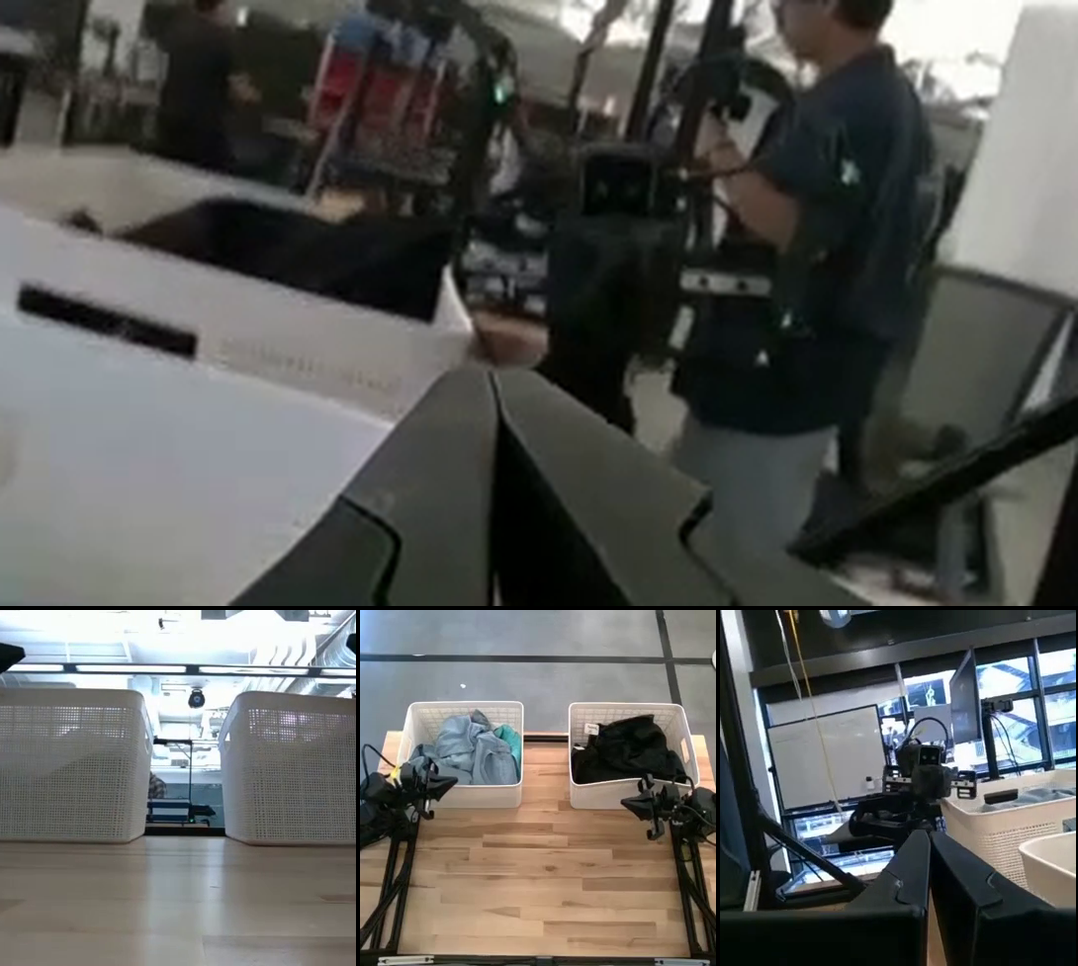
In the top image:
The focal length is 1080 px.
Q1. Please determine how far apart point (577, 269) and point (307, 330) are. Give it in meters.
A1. 0.201

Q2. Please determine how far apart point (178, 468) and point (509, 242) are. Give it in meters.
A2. 0.368

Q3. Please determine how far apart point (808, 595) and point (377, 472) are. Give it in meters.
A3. 0.031

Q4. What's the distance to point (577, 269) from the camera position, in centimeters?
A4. 59.4

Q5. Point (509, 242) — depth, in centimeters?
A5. 63.8

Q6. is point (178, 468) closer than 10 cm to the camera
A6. No.

